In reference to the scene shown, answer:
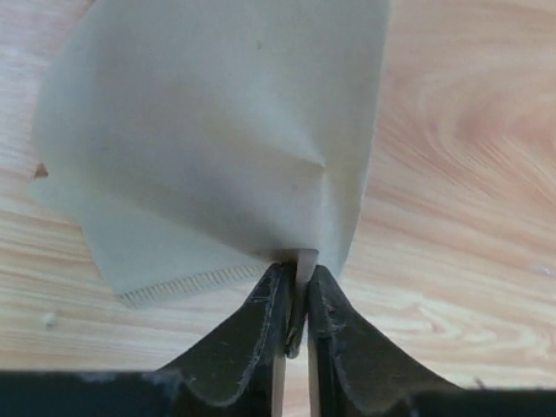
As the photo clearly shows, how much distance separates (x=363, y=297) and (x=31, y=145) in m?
0.125

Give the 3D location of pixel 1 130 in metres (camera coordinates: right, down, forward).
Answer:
(-0.072, -0.020, 0.141)

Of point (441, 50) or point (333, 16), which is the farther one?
point (441, 50)

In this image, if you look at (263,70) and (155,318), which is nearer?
(263,70)

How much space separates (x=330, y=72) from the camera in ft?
0.437

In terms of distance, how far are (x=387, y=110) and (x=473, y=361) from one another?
0.439 feet

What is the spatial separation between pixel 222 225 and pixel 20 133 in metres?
0.058

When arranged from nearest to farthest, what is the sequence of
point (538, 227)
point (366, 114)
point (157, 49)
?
point (157, 49), point (366, 114), point (538, 227)

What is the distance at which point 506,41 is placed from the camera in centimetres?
16.9

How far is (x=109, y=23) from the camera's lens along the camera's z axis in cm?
12.1

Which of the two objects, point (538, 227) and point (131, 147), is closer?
point (131, 147)

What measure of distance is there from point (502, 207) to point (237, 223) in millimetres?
111

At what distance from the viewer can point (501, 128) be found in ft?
0.603

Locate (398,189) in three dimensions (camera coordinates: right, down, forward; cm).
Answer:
(4.2, -0.7, 18.4)

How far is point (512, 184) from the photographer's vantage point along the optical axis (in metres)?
0.197

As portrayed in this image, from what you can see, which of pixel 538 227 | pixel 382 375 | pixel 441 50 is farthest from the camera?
pixel 538 227

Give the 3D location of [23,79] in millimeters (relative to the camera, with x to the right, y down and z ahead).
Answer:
(-64, -33, 137)

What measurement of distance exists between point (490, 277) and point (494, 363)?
53 mm

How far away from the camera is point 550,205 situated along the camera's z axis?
0.207 metres

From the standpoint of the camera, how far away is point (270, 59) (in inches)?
4.95

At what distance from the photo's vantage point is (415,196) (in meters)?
0.187

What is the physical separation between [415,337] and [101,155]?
0.491 ft

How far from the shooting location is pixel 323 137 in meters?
0.141
